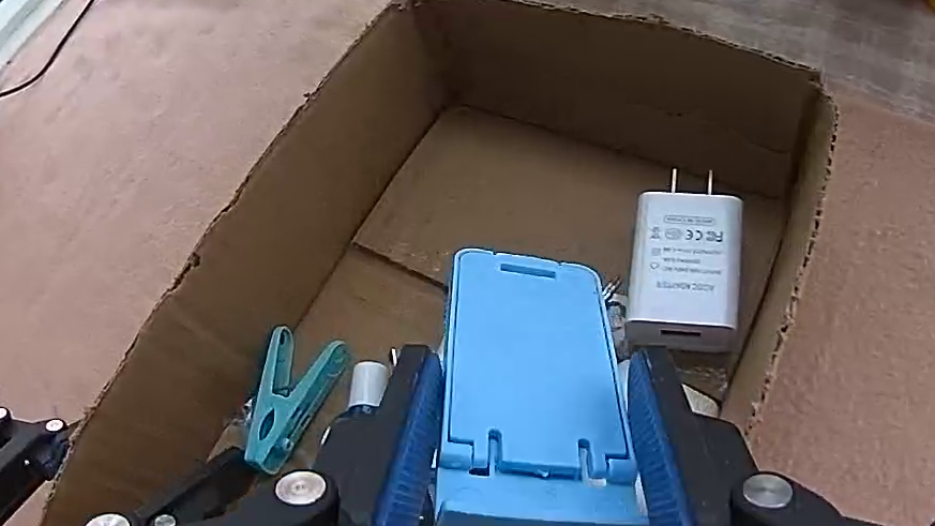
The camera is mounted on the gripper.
Of the right or left border of the picture, which does the white charger sit nearer to? Answer: right
If the robot turned its wrist camera as little as possible so that the white charger just slipped out of view, would it turn right or left? Answer: left
